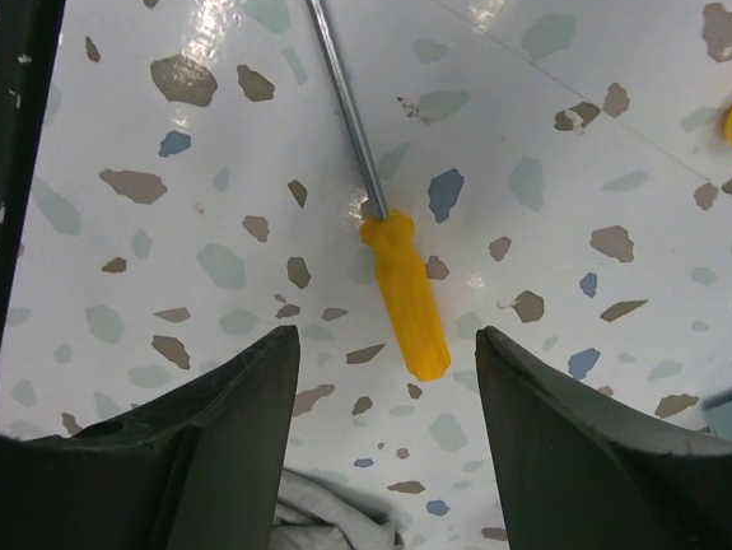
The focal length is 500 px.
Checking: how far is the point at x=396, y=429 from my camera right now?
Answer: The point at x=396, y=429 sits about 23.8 cm away.
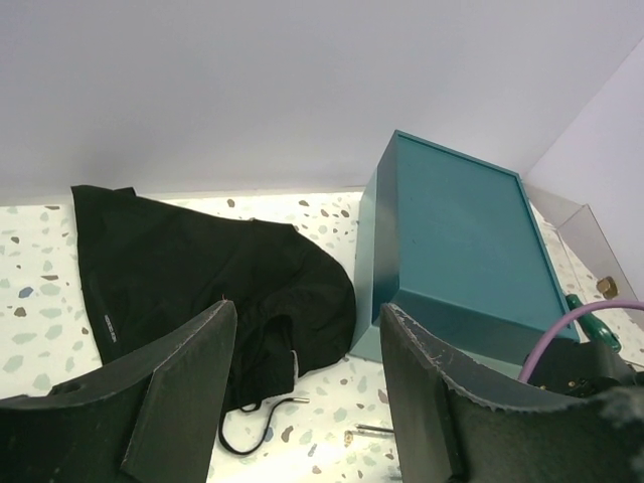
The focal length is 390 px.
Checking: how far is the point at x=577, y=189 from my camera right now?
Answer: The point at x=577, y=189 sits about 91.2 cm away.
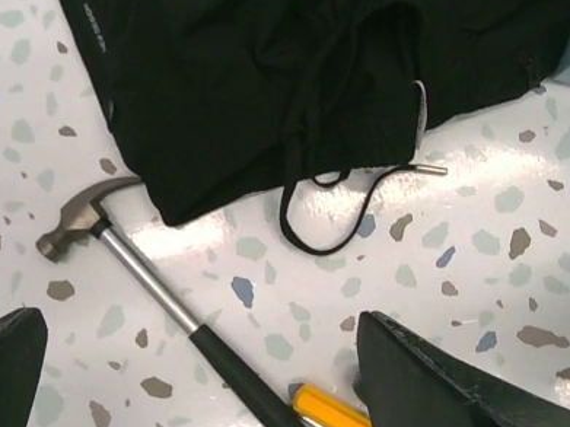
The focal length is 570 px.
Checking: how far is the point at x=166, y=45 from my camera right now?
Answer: The point at x=166, y=45 sits about 34.1 cm away.
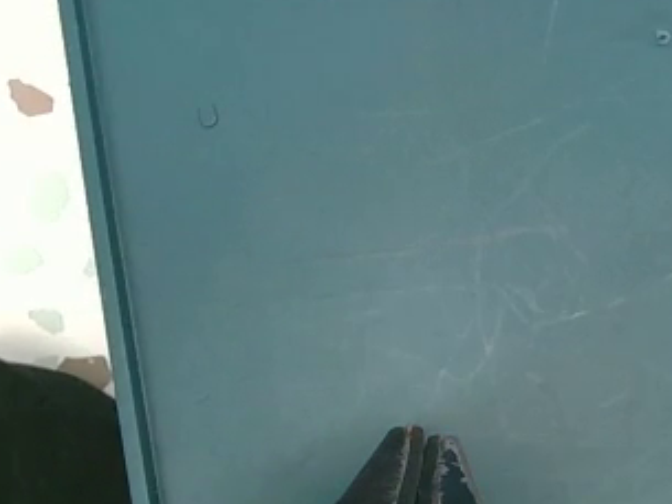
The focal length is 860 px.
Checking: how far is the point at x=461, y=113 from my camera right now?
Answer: The point at x=461, y=113 sits about 16.9 cm away.
